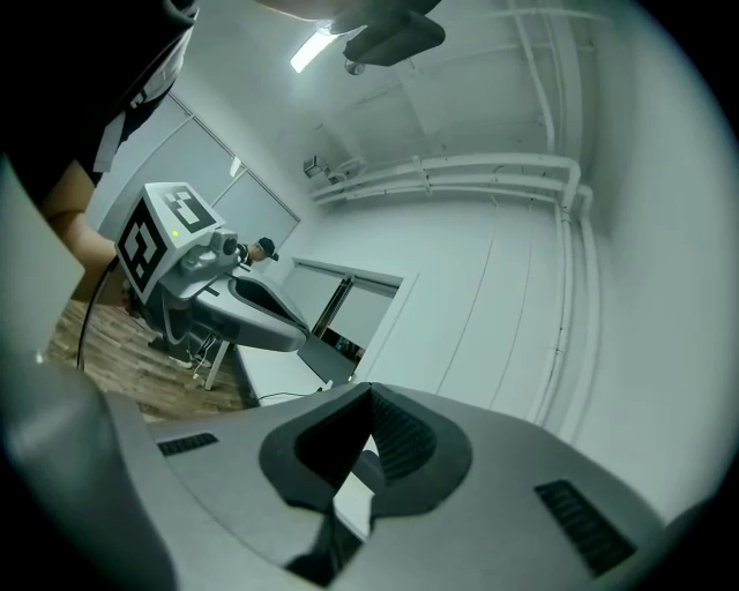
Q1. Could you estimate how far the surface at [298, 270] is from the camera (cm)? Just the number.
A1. 268.2

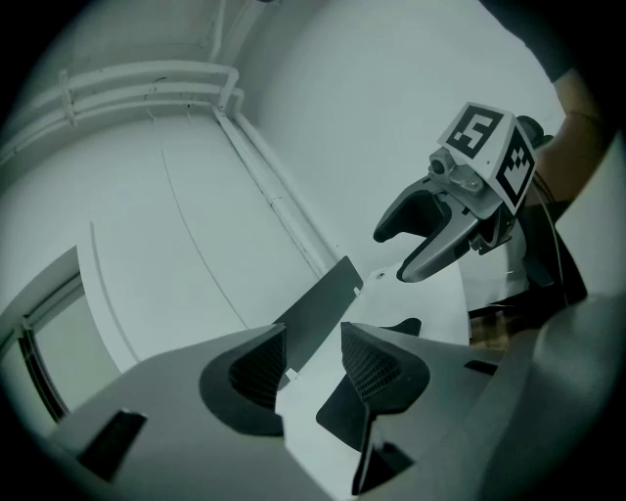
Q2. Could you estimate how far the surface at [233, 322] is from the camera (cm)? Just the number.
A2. 57.6

